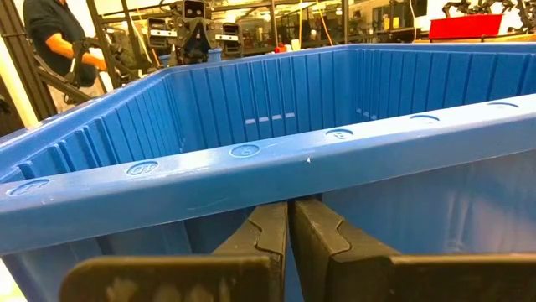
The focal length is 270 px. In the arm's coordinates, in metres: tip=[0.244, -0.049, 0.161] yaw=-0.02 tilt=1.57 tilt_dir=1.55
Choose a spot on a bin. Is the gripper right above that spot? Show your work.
Bin: at (138, 176)
Going straight down, the gripper lands at: (292, 195)
Error right in the image ≈ -0.052 m
Error up in the image ≈ -0.012 m, after correcting for the viewing angle (in raw pixels, the point is above the landing spot)
Image right, in the arm's axes = (cos(yaw), sin(yaw)) = (cos(-0.02), sin(-0.02)) = (1.000, -0.020)
Image up, in the arm's axes = (-sin(yaw), cos(yaw)) = (0.020, 1.000)
Move = error right * image right + error up * image up = -0.052 * (1.000, -0.020) + (-0.012) * (0.020, 1.000) = (-0.052, -0.011) m
Goal = tip + move = (0.244, -0.049) + (-0.052, -0.011) = (0.192, -0.060) m
Distance to move = sqrt((-0.052)^2 + (-0.011)^2) = 0.053 m
Lined up (within 0.02 m)? 0.053 >= 0.02, so no
